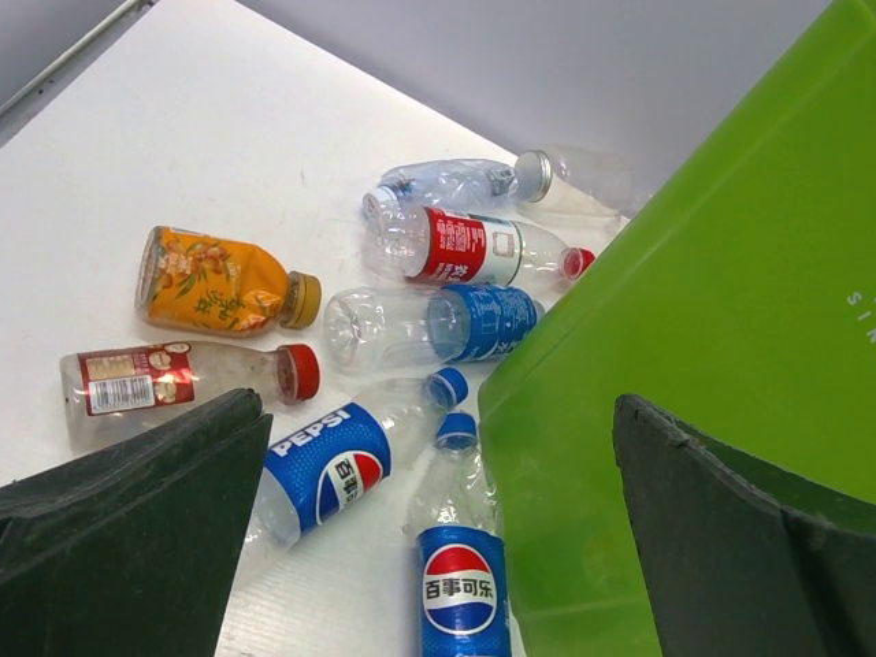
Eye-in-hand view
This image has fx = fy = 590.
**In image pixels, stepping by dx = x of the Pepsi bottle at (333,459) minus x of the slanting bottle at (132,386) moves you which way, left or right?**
Right.

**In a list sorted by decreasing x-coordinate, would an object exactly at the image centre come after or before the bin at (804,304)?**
After.

